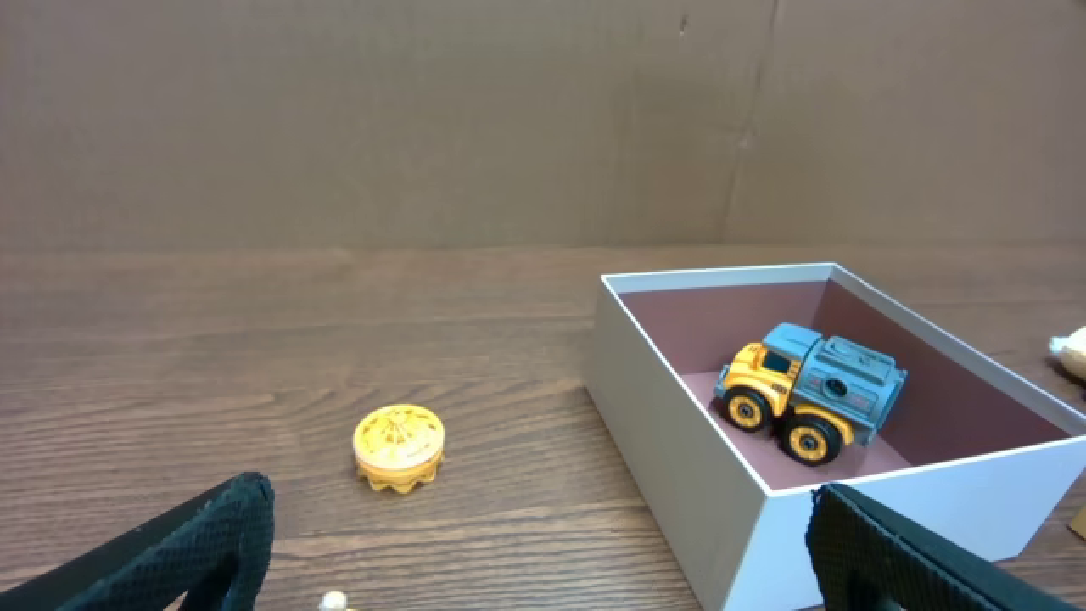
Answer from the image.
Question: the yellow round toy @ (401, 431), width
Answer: 4.9 cm

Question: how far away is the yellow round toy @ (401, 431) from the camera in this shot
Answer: 31.8 cm

